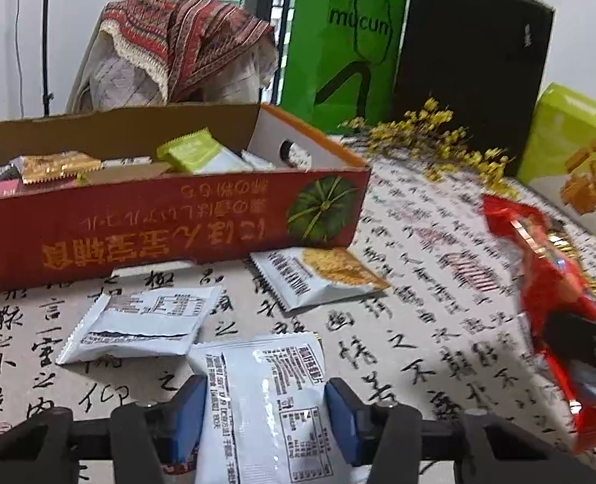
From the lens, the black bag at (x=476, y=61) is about 0.600 metres away.
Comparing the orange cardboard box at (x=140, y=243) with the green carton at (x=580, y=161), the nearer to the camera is the orange cardboard box.
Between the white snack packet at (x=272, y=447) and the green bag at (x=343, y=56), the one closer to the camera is the white snack packet.
